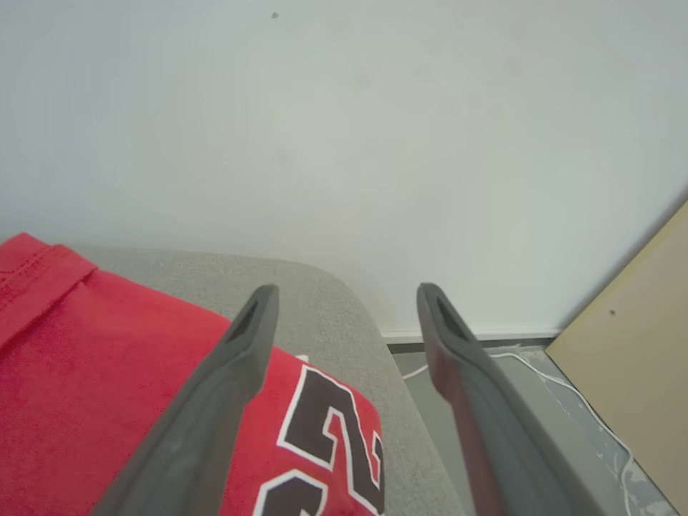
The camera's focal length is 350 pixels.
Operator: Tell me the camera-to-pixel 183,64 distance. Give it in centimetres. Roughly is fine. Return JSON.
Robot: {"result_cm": 33}
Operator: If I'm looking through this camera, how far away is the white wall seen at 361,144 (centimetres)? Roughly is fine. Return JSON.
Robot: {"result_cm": 40}
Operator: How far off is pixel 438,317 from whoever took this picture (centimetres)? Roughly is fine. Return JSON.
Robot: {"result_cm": 9}
